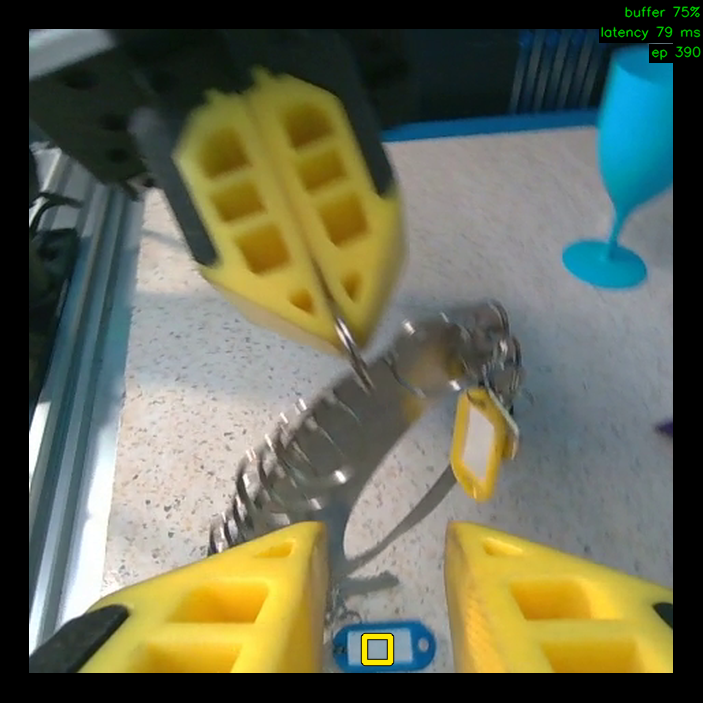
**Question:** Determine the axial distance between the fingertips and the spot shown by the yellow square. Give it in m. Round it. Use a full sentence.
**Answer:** The approach depth from the fingertips to the spot shown by the yellow square is about 0.10 meters.

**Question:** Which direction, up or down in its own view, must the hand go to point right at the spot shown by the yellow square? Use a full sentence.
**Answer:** To line up on the spot shown by the yellow square, the camera view shows the gripper should go down.

